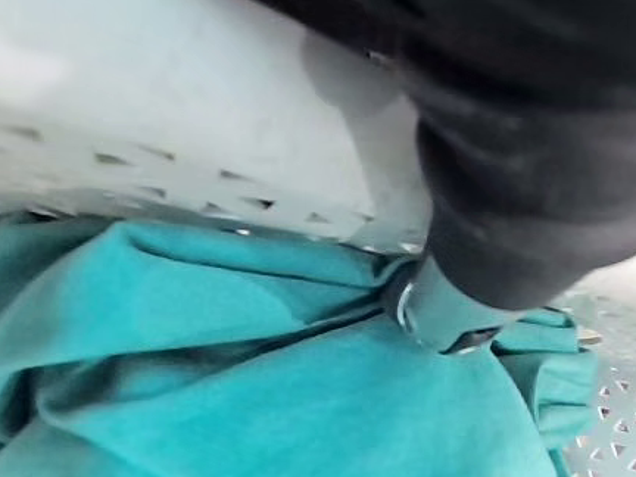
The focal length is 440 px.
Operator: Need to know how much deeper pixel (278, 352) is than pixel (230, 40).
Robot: 3 cm
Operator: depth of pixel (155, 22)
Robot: 6 cm
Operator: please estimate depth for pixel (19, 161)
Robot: 8 cm
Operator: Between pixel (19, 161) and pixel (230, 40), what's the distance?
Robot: 4 cm
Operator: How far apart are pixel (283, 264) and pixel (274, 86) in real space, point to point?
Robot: 4 cm
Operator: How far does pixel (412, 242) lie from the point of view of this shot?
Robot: 9 cm
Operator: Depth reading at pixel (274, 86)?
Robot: 7 cm
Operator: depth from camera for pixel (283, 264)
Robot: 10 cm
